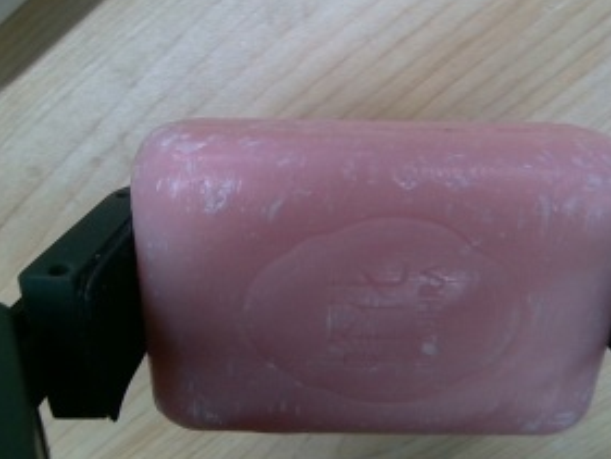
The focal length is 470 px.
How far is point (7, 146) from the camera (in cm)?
12.9
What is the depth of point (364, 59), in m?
0.12
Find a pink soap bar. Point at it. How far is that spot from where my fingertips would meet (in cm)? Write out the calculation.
Where the fingertips would meet: at (357, 229), depth ≈ 11.4 cm
Pink soap bar: at (383, 259), depth ≈ 7.0 cm
Forward = object depth − fingertip depth = 7.0 − 11.4 = -4.4 cm
Right of the fingertips ≈ 0.0 cm
Down from the fingertips ≈ 0.2 cm
Straight-line distance = √(forward² + right² + down²) = √((-4.4)² + 0.0² + 0.2²) = 4.4 cm
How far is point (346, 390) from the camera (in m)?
0.08
